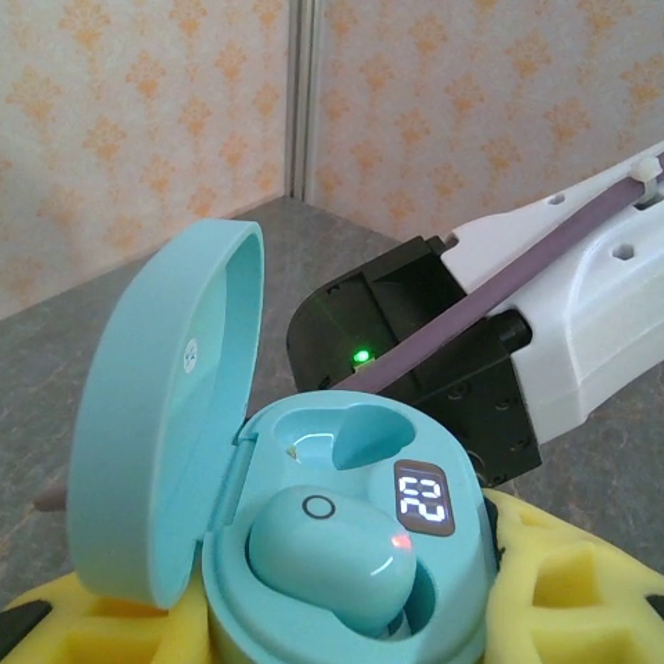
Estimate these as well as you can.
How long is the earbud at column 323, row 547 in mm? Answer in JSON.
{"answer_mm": 20}
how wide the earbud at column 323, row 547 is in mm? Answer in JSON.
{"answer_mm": 13}
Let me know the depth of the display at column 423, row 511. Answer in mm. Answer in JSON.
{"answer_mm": 78}
